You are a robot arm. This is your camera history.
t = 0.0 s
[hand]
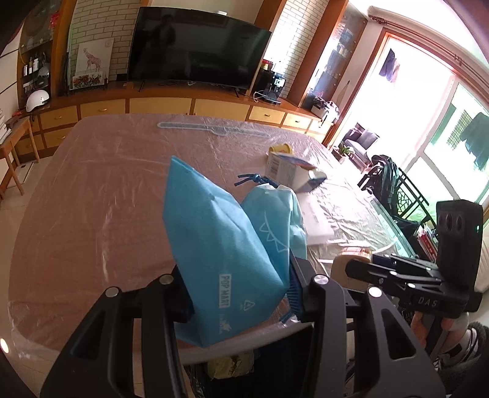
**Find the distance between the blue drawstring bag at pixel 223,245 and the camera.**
Approx. 0.06 metres

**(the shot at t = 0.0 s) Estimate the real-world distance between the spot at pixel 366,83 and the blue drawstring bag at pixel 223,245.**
Approx. 2.93 metres

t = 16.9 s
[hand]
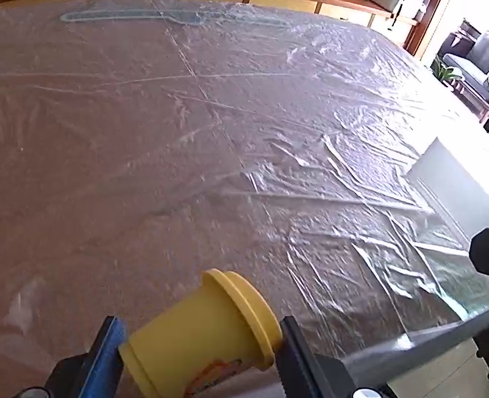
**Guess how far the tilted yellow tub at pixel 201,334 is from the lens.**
Approx. 0.10 metres

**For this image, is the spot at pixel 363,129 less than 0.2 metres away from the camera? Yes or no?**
No

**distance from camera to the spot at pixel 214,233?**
Approx. 0.19 metres

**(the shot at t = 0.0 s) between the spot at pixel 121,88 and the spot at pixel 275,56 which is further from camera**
The spot at pixel 275,56

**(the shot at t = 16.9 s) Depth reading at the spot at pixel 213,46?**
Approx. 0.34 metres

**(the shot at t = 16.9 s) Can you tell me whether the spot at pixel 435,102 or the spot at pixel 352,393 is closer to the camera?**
The spot at pixel 352,393

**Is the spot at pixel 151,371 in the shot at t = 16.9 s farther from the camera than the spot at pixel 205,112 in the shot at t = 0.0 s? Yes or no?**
No

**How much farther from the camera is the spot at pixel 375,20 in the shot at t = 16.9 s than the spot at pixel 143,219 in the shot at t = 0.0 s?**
1.95 metres

